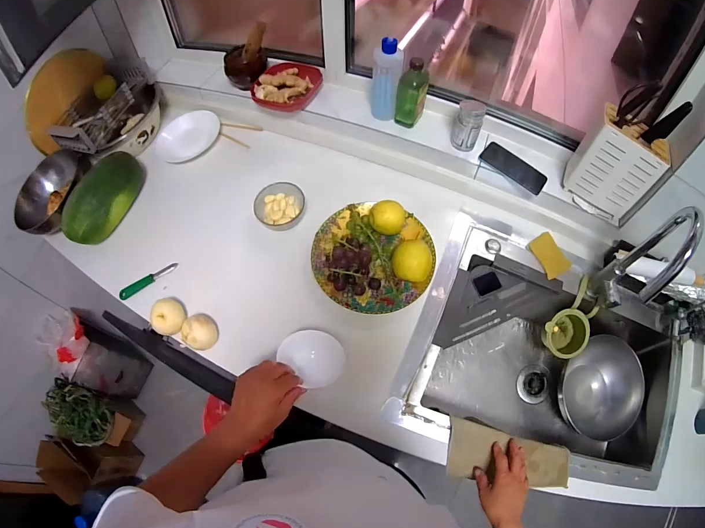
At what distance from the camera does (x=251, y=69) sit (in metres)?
0.83

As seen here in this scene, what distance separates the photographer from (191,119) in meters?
0.93

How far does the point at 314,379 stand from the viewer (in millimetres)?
608

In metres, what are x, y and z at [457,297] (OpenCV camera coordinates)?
(0.222, 0.071, 0.733)

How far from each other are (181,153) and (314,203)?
468 millimetres

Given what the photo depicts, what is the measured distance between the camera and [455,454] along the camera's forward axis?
59.0 centimetres

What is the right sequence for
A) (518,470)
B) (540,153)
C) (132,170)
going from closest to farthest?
(518,470)
(540,153)
(132,170)

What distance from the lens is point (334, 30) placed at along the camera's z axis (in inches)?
28.55

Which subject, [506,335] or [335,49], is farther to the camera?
[506,335]

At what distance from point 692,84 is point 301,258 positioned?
882 millimetres

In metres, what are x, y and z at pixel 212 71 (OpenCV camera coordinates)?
(-0.474, -0.636, 1.001)

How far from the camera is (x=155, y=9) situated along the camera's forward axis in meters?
0.86

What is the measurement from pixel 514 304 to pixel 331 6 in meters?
0.80

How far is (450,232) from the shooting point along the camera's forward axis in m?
0.79

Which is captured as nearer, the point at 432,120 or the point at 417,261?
the point at 417,261

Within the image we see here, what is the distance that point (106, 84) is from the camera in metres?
0.89

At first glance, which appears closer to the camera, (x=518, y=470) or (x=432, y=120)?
(x=518, y=470)

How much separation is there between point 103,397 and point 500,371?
155.1cm

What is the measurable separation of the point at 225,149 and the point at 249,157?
0.10 m

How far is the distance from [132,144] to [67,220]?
313 mm

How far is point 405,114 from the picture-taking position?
2.540 ft

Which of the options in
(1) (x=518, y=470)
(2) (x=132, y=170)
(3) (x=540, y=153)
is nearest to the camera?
(1) (x=518, y=470)

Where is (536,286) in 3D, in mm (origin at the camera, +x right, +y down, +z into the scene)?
(422, 54, 744)
